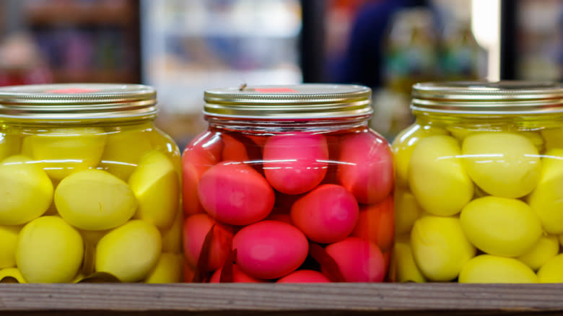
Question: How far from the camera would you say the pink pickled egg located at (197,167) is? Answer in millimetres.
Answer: 598 millimetres

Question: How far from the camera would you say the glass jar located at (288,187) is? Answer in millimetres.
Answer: 572 millimetres

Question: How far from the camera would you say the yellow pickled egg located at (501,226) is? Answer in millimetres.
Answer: 569 millimetres

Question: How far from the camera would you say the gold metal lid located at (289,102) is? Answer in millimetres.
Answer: 577 millimetres

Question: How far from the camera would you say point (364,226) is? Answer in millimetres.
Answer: 587 millimetres

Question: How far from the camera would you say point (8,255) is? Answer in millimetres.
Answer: 587 millimetres

